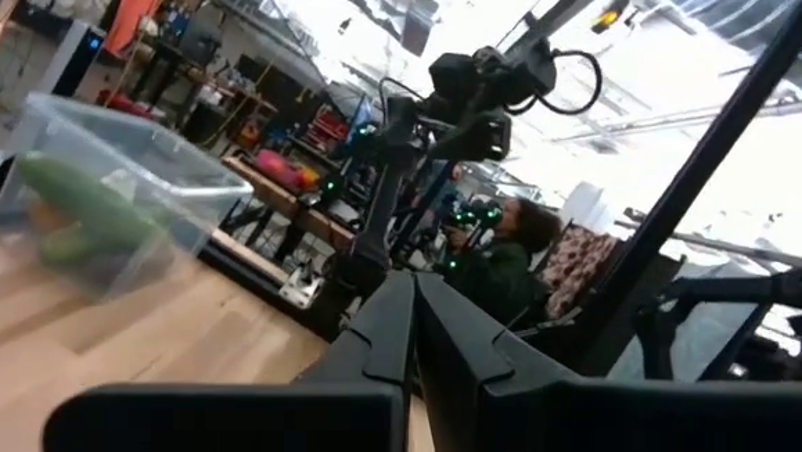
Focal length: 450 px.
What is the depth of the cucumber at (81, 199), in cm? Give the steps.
Actual size ≈ 15.0 cm
Opposite edges: (20, 156), (143, 243)
Size in the image = √((143 − 20)² + (243 − 156)²) = 151 px
Distance from the camera = focal length × actual size / size in the image = 450 × 15.0 / 151 = 44.7 cm
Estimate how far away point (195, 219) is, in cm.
52.6
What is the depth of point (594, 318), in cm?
70.4
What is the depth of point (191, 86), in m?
5.043
